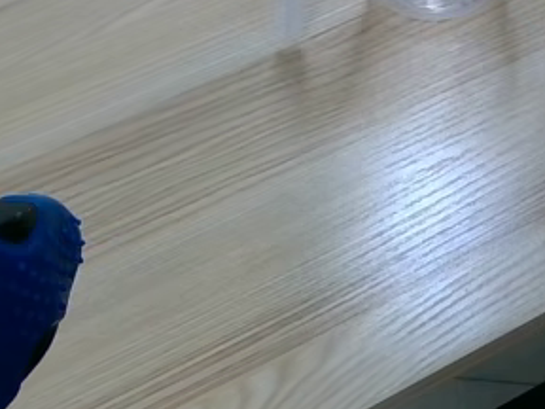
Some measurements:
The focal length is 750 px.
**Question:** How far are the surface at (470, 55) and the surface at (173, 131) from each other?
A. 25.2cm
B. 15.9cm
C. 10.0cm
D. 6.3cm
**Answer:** B

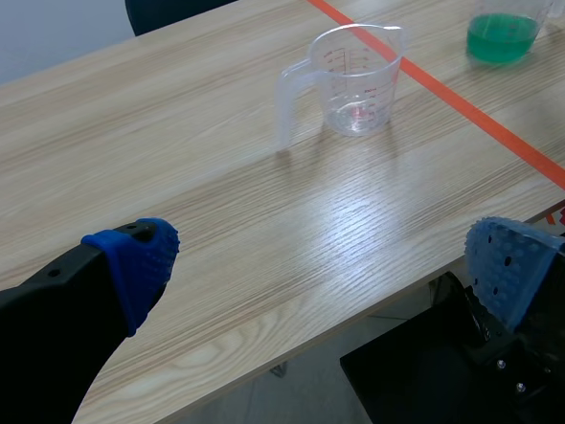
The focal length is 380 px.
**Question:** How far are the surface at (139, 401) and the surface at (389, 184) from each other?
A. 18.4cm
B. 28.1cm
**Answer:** B

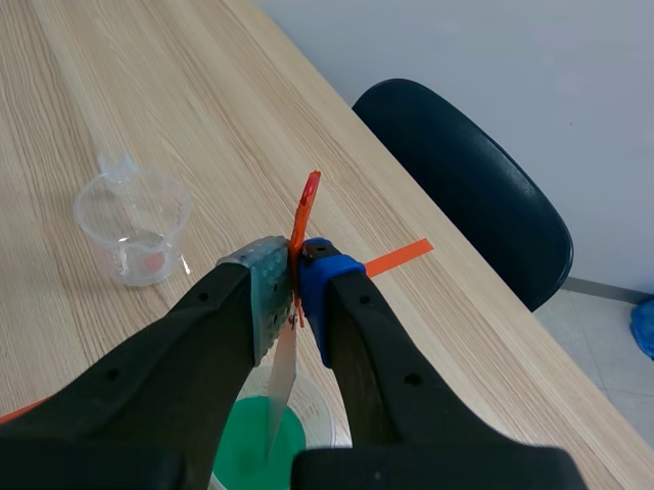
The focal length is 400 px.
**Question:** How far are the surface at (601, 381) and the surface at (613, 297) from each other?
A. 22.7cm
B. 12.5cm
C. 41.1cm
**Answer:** C

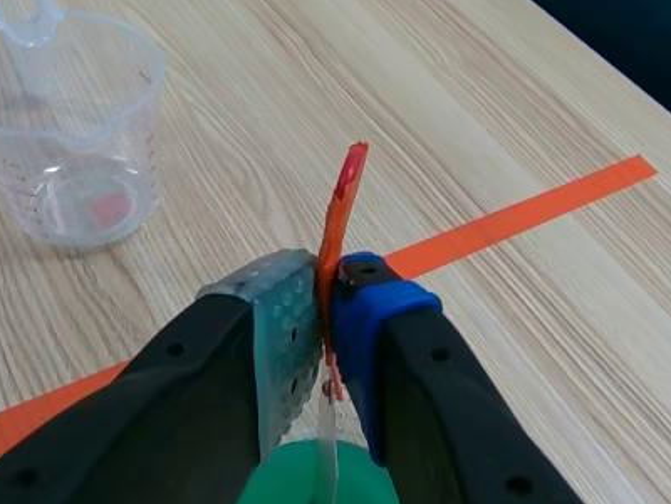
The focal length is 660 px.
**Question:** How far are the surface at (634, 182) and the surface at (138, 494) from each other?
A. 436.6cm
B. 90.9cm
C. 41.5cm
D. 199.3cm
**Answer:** C

